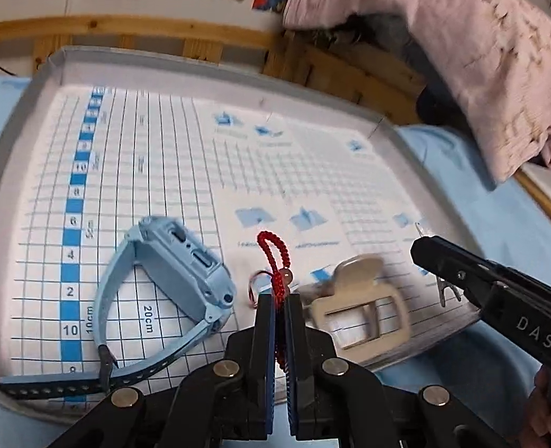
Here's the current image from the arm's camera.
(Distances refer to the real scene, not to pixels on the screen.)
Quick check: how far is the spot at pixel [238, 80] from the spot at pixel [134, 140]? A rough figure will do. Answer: About 121 millimeters
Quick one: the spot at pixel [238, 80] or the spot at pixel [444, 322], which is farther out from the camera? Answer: The spot at pixel [238, 80]
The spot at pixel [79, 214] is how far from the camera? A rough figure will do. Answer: About 154 millimeters
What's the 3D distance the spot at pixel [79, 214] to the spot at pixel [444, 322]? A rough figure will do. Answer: About 250 millimeters
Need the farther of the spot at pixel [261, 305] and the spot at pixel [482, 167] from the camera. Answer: The spot at pixel [482, 167]
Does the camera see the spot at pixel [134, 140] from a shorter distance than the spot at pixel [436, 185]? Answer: Yes
